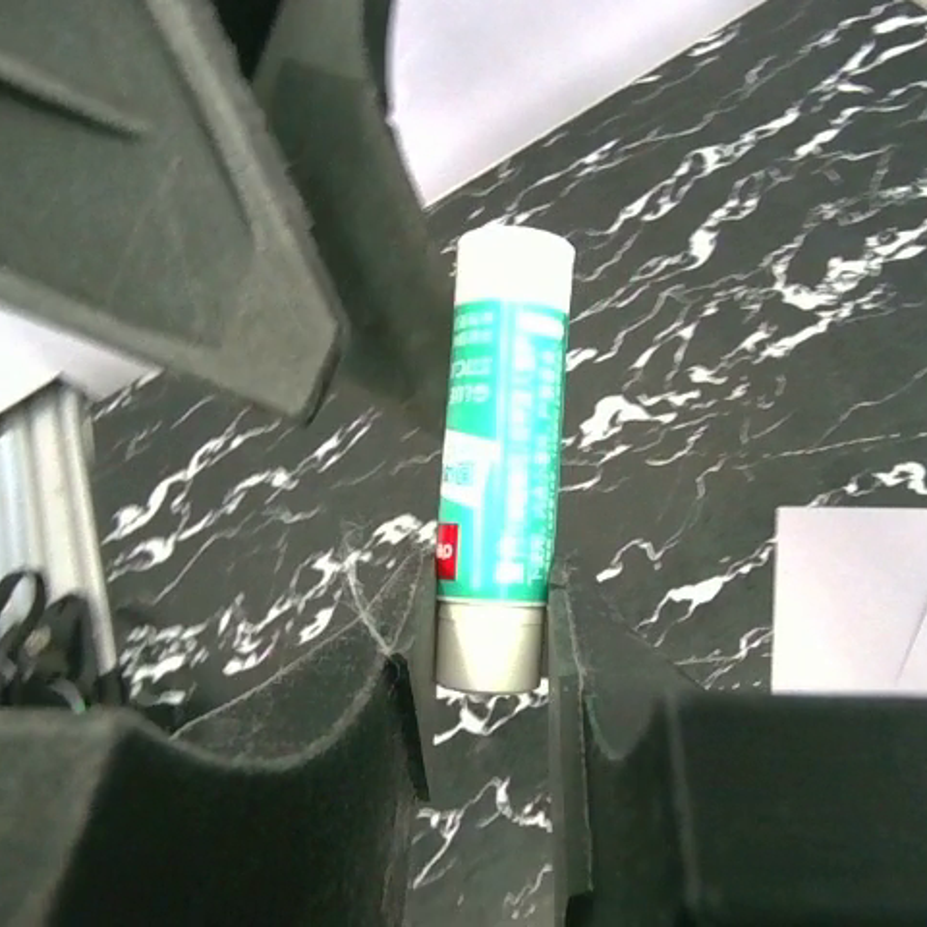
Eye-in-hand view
What's the biggest dimension of the small white cap at (512, 259), in millimeters? Return JSON.
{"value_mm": 19}
What's the range from the camera to the small white cap at (512, 259), in millimeters? Return JSON.
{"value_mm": 134}
How much is the width of the small white cap at (512, 259), in millimeters? Return JSON.
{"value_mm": 12}
